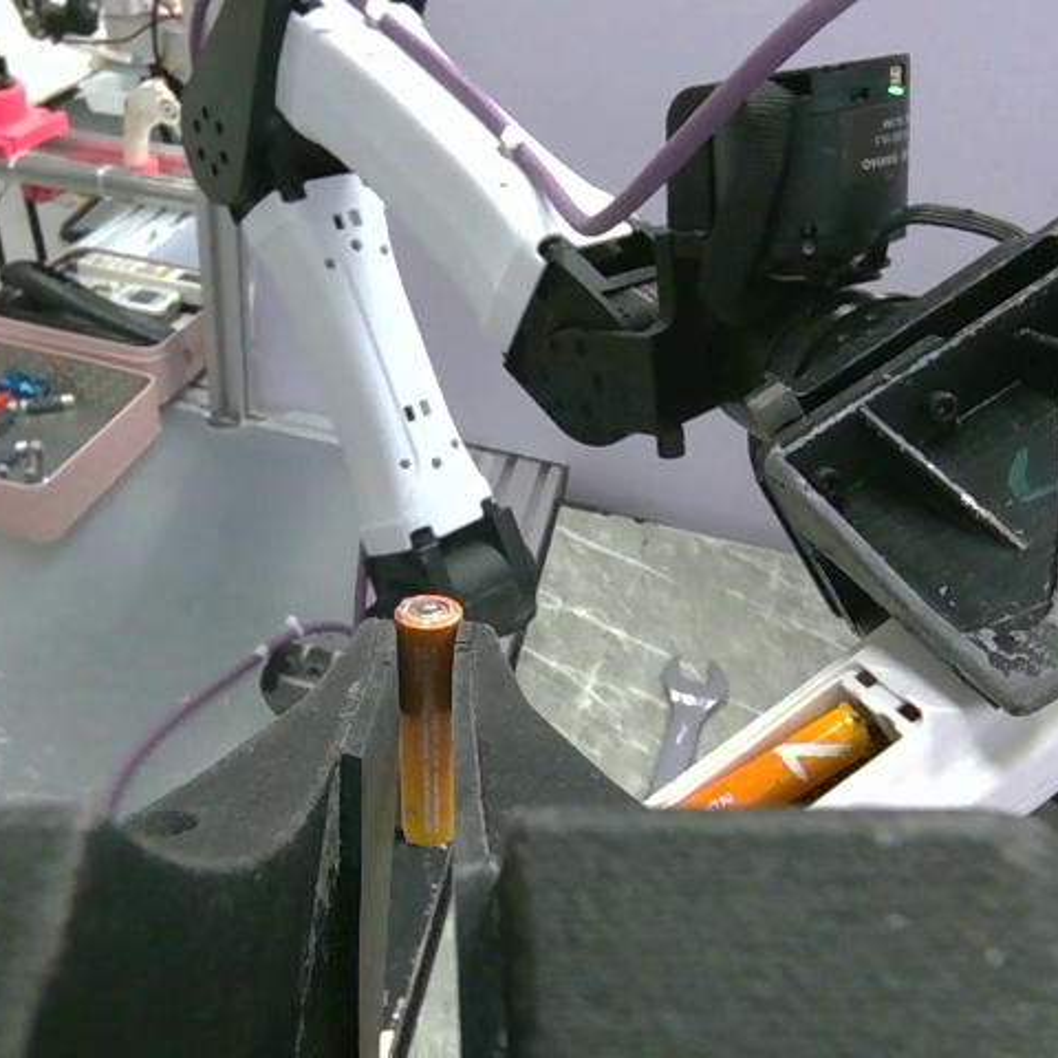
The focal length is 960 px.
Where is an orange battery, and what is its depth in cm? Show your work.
Pixel: (430, 611)
Opposite edges: (427, 596), (427, 845)
Size in the image = 845 - 596 = 249 px
Real size ≈ 4.1 cm
Distance = focal length × real size / size in the image = 960 × 4.1 / 249 = 15.8 cm
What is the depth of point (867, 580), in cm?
19.3
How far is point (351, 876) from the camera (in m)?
0.093
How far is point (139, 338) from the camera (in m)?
0.862
